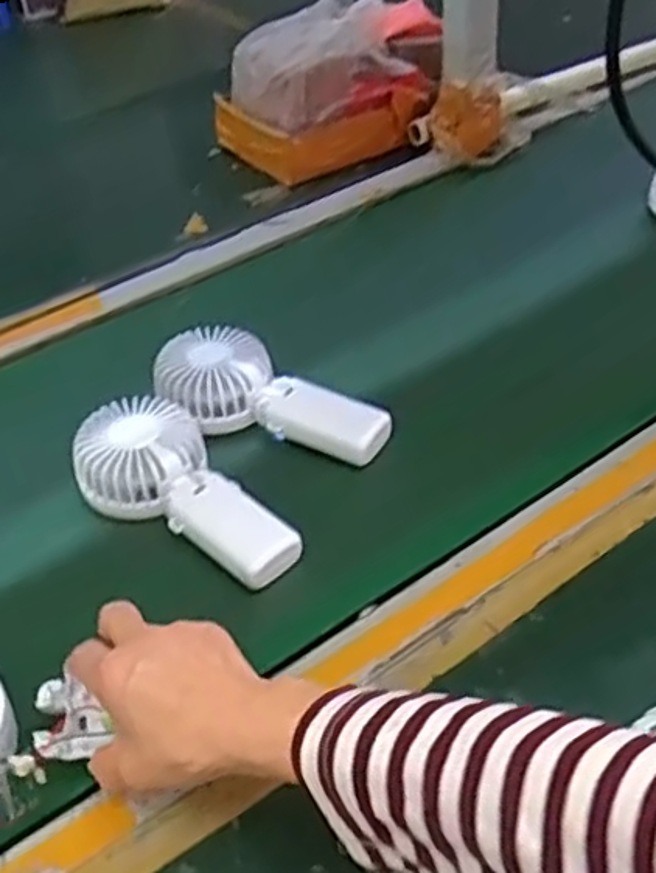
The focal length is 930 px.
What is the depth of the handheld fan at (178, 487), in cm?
60.8
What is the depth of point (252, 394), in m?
0.645
